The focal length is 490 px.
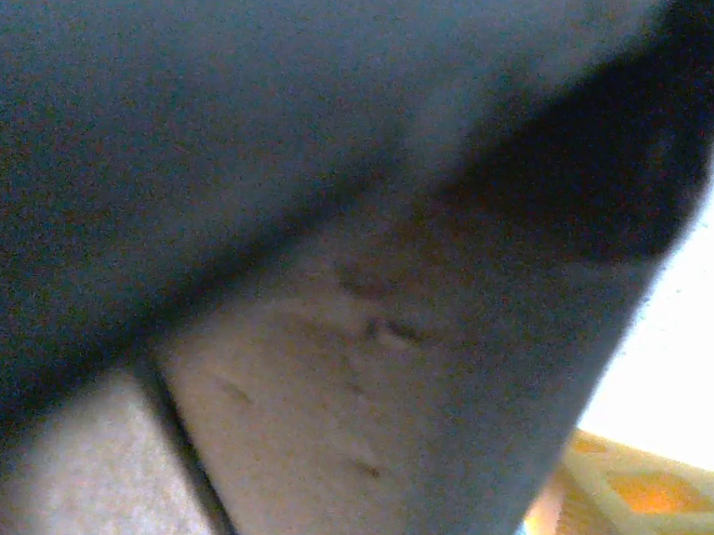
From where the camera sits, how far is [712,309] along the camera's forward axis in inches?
8.08

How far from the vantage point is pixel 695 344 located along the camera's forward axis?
0.219 metres

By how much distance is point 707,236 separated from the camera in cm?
18.6

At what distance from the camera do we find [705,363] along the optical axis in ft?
0.735

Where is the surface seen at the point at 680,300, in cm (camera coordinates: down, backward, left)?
(1.4, -20.7, -14.0)

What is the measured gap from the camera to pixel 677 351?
0.225 meters

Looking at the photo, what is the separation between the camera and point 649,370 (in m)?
0.238

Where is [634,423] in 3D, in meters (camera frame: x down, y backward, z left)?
(0.086, -0.265, -0.153)

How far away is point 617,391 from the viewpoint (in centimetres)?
25.4

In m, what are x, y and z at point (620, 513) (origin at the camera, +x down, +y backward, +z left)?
(0.031, -0.061, -0.034)

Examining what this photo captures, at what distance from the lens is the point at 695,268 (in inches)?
7.69

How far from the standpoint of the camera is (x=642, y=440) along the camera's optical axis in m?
0.272
